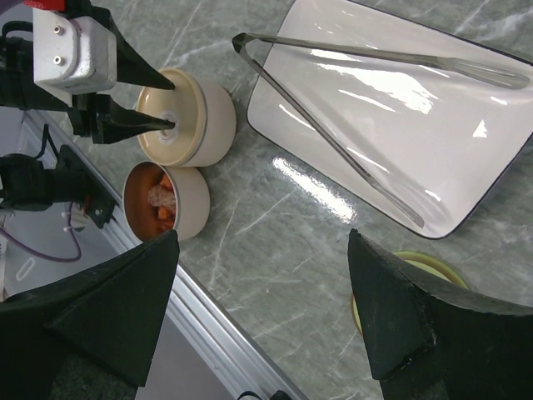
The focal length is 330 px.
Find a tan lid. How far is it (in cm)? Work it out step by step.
Position in the image: (180, 106)
Edges: (169, 68), (174, 165)
Size in pixels = √((174 − 169)² + (165 − 68)²) = 97 px
Actual size ≈ 11.1 cm
Depth = focal length × actual size / size in pixels = 330 × 11.1 / 97 = 37.8 cm
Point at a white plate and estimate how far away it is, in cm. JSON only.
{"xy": [435, 133], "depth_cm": 28.9}
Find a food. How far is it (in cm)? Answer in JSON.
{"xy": [161, 197], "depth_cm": 46.3}
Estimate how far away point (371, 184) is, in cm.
29.7
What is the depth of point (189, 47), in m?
0.460
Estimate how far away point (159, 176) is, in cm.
48.1
